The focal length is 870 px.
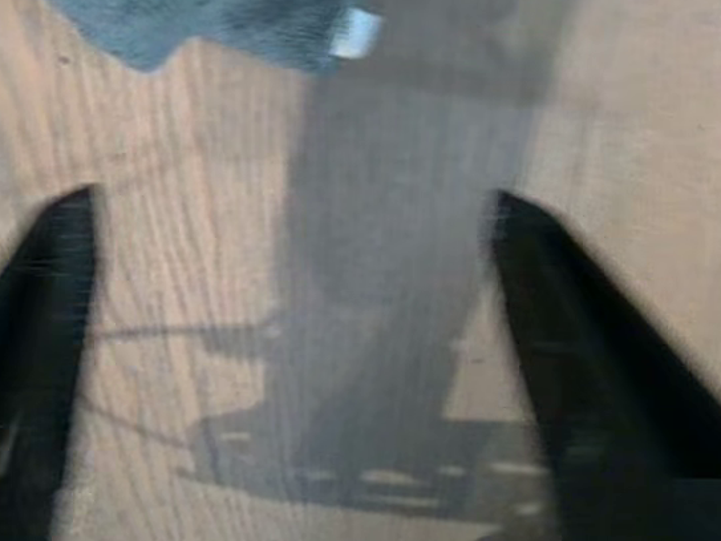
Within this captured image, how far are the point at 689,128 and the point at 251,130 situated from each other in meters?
0.179

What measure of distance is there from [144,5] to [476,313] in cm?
24.7

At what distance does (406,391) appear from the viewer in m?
0.483

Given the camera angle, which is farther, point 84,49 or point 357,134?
point 357,134

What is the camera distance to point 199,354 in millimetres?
455

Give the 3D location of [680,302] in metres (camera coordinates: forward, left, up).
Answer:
(0.445, -0.151, -0.015)

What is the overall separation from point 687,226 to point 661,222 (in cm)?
1.2

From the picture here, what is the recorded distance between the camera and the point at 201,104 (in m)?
0.352

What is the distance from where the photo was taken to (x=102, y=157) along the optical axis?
0.366 m

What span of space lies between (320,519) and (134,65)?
0.365 m

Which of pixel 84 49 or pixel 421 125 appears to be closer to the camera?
pixel 84 49

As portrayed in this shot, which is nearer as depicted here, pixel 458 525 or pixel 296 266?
pixel 296 266

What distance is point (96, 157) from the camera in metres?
0.366

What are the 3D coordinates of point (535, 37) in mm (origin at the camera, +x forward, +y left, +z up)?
(343, -65, 88)

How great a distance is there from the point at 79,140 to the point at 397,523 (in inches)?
13.20

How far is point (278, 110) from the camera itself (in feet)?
1.172

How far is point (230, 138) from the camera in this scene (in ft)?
1.199

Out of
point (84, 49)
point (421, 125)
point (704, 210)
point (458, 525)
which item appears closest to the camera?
point (84, 49)

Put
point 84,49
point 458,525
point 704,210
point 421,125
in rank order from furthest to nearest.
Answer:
point 458,525 → point 704,210 → point 421,125 → point 84,49

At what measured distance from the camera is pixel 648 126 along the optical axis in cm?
37.5

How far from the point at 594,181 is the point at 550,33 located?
77mm

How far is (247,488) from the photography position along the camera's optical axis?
54.0 centimetres

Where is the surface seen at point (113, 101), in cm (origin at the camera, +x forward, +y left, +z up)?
(34.7, 10.2, 7.0)
